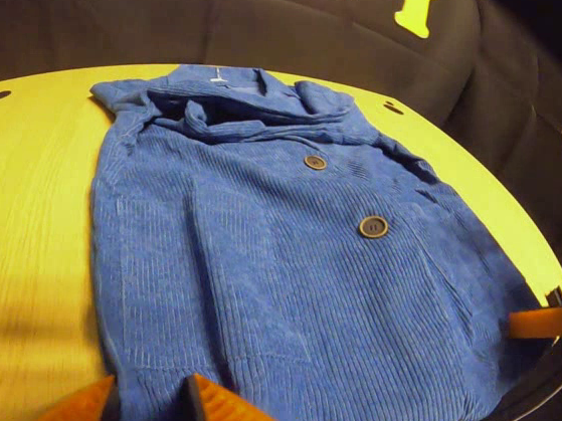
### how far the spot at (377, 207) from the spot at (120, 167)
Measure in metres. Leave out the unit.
0.224

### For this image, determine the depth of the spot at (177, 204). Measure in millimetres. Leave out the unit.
238

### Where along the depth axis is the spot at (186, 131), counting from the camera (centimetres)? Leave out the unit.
31.4

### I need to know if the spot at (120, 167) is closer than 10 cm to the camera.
no

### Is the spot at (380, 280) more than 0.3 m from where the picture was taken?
no

